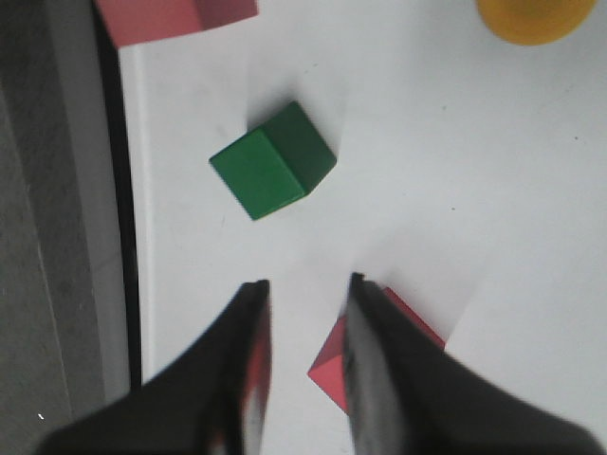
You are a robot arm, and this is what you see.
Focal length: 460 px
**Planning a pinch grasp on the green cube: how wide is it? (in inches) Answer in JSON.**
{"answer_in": 2.5}

